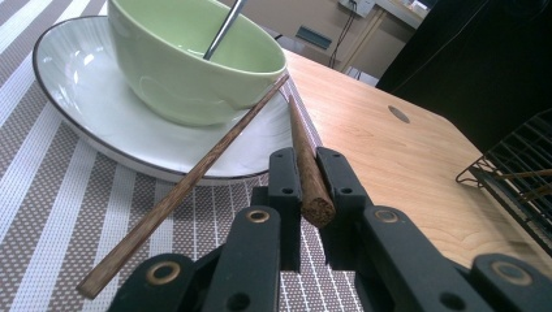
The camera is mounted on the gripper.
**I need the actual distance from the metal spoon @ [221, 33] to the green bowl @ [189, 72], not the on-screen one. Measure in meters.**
0.092 meters

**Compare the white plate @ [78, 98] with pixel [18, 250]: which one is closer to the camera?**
Pixel [18, 250]

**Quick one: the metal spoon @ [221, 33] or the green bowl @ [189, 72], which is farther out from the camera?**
The metal spoon

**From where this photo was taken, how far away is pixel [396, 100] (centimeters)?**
58.5 centimeters

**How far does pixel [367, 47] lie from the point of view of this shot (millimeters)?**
1684 millimeters

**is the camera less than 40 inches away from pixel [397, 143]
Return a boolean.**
True

